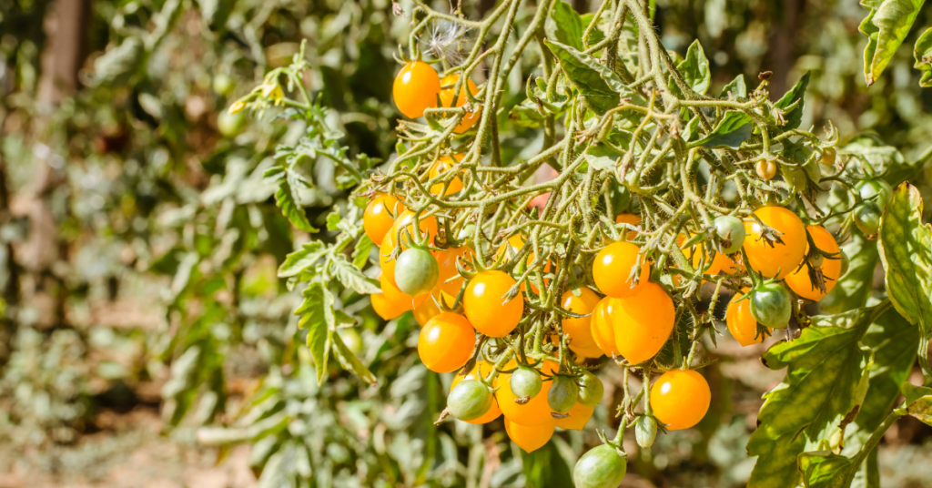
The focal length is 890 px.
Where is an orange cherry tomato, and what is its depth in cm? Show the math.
Location: (643, 323)
Edge pixels: (627, 360), (658, 285)
Apparent size = √((658 - 627)² + (360 - 285)²) = 81 px
Physical size ≈ 2.5 cm
Distance from the camera = focal length · physical size / apparent size = 890 · 2.5 / 81 = 27.5 cm
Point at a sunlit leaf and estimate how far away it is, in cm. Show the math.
Location: (319, 325)
Edge pixels: (316, 282), (320, 382)
Apparent size = √((320 - 316)² + (382 - 282)²) = 100 px
Physical size ≈ 4.3 cm
Distance from the camera = focal length · physical size / apparent size = 890 · 4.3 / 100 = 38.3 cm
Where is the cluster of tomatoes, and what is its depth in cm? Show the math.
Location: (591, 321)
Edge pixels: (379, 313), (833, 284)
Apparent size = √((833 - 379)² + (313 - 284)²) = 455 px
Physical size ≈ 15.2 cm
Distance from the camera = focal length · physical size / apparent size = 890 · 15.2 / 455 = 29.7 cm
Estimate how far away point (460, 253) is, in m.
0.310
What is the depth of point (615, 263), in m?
0.274
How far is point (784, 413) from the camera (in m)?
0.364
